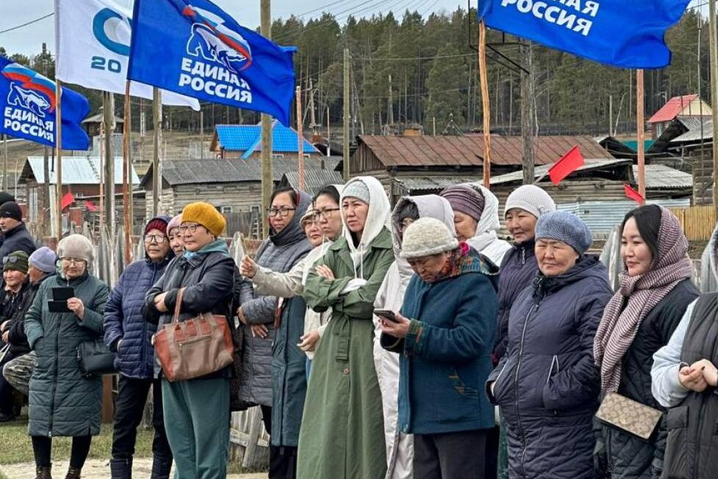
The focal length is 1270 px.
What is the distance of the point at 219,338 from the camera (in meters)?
7.58

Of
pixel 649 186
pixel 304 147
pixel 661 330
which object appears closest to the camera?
pixel 661 330

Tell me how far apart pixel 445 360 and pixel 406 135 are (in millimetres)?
47698

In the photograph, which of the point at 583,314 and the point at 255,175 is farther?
the point at 255,175

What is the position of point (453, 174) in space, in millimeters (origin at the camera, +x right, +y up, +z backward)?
(3500, 2415, -46908)

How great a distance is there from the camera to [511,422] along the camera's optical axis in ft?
17.4

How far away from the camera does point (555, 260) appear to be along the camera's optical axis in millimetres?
5318

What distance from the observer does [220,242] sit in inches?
308

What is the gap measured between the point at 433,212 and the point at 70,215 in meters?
42.9

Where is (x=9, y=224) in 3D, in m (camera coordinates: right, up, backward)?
(-3.41, 0.15, -12.38)

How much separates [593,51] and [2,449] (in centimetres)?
614

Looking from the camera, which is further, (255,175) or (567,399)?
(255,175)

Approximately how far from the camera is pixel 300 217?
761cm

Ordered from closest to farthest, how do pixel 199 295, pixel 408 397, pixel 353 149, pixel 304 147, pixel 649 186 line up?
pixel 408 397 → pixel 199 295 → pixel 649 186 → pixel 353 149 → pixel 304 147

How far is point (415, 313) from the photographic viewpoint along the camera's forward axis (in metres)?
5.81

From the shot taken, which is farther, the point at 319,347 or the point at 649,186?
the point at 649,186

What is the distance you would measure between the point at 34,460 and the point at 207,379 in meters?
2.51

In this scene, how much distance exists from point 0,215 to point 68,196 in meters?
15.9

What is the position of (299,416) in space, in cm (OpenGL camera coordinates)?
(-34, -100, -718)

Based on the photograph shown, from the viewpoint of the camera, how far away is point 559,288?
5312 mm

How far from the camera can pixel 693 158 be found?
40.7 m

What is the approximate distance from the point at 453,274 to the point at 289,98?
18.3ft

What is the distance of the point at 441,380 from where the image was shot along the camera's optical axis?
576 centimetres
